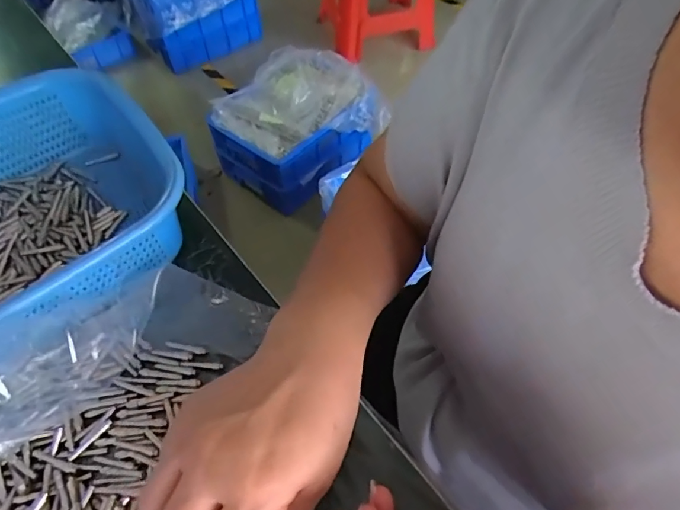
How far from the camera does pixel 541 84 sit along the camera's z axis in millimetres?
220

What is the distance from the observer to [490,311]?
0.27 meters

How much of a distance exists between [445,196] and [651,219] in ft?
0.48

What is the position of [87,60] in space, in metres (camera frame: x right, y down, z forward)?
(-1.188, -0.918, 2.189)

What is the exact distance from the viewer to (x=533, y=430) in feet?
0.88

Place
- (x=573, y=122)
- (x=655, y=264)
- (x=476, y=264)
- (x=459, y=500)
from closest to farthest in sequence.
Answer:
(x=655, y=264), (x=573, y=122), (x=476, y=264), (x=459, y=500)

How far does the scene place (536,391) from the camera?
0.25 m

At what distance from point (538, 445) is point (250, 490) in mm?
164

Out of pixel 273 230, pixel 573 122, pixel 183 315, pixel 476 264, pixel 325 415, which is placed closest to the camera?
pixel 573 122

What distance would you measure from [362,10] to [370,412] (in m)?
1.64

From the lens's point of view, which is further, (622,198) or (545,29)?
(545,29)

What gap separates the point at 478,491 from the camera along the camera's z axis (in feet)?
1.26

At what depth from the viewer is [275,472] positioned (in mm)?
207

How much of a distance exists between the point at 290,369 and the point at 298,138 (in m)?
1.13

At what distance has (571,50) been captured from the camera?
8.21 inches

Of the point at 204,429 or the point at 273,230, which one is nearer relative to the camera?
the point at 204,429

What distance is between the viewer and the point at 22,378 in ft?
0.95

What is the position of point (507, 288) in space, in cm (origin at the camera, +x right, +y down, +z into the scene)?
(8.8, 1.7, 24.8)

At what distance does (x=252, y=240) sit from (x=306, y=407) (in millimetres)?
1144

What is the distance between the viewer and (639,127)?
18.1 cm

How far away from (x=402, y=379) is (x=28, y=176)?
38.7 cm

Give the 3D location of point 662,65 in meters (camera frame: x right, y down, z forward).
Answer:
(0.118, -0.070, 0.174)

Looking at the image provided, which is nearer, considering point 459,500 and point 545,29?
point 545,29
